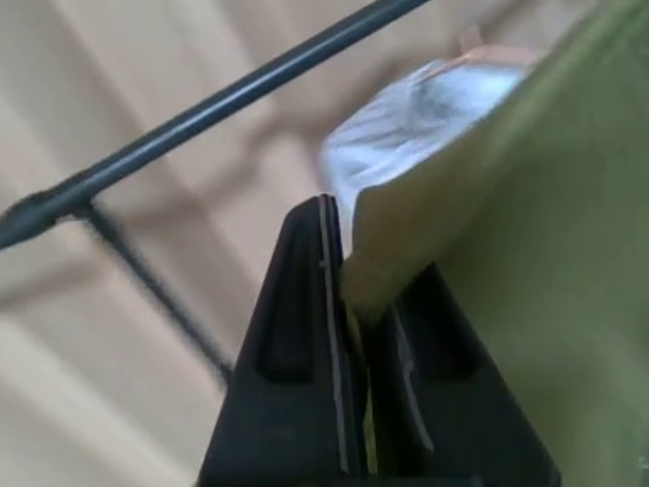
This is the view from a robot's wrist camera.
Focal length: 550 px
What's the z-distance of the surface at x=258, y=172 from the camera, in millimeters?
Close to 715 mm.
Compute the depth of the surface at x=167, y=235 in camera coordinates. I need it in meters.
I'd estimate 0.711 m.
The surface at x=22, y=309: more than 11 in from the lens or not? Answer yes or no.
yes
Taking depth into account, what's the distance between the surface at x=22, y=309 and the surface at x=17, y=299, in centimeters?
I get 1.4 cm.
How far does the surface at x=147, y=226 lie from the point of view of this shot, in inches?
It's roughly 27.1 in from the lens.
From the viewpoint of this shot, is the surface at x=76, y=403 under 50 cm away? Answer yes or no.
no
